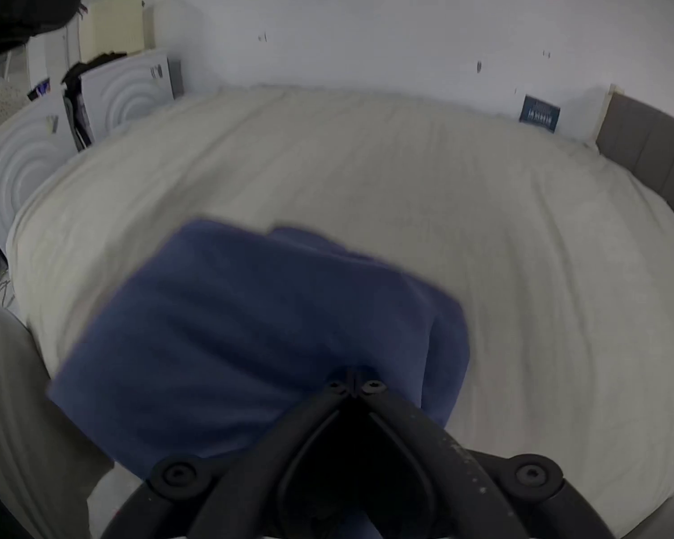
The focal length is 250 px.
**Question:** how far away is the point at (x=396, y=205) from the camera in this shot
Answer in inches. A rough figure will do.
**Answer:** About 10 in

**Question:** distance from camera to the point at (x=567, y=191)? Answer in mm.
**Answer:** About 288 mm

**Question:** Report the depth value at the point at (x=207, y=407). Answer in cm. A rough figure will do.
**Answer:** About 11 cm

